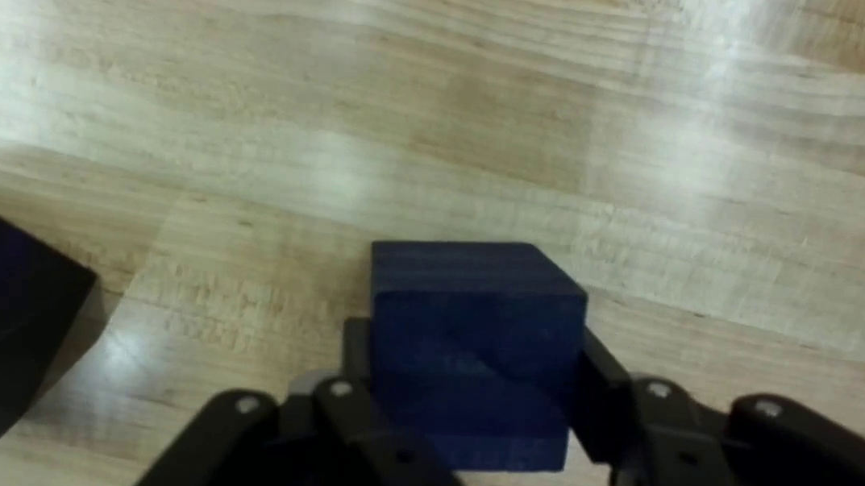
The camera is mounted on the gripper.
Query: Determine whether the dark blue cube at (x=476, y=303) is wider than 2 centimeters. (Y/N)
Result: Y.
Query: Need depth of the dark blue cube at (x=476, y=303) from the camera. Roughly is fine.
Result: 14 centimeters.
